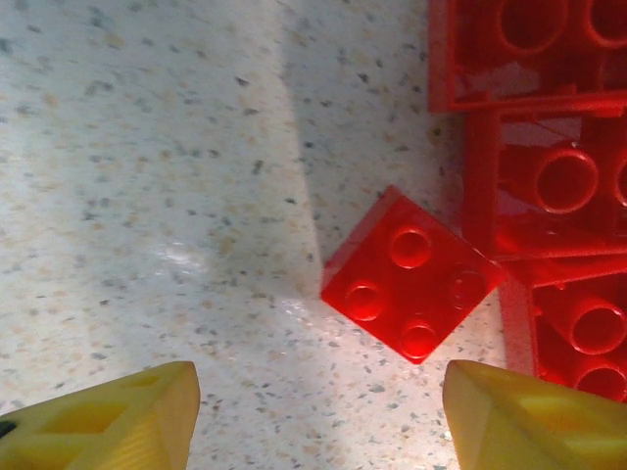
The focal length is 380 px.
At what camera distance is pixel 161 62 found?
98 millimetres

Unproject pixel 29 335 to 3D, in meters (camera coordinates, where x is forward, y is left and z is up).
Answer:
(0.124, 0.093, -0.031)

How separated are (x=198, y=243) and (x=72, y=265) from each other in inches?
1.60

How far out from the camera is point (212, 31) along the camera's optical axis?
0.095 m

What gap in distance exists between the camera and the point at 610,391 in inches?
3.69

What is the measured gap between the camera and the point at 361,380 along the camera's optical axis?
0.394ft

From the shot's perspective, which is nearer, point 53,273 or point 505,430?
point 505,430

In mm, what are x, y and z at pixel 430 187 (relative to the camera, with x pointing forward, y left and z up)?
(102, -31, 14)

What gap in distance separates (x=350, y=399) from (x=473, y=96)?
9.5 centimetres

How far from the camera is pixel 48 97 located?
0.335 ft

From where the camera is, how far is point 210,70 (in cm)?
9.8

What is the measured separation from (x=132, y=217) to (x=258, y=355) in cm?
5.6

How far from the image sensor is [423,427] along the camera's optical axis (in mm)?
124

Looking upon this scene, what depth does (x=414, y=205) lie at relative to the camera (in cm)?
8.6

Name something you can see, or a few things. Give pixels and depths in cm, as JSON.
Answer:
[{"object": "small red four-stud brick", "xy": [411, 273], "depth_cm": 8.8}]

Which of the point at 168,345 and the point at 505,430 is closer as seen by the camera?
the point at 505,430

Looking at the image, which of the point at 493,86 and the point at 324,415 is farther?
the point at 324,415

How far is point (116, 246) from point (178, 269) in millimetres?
20
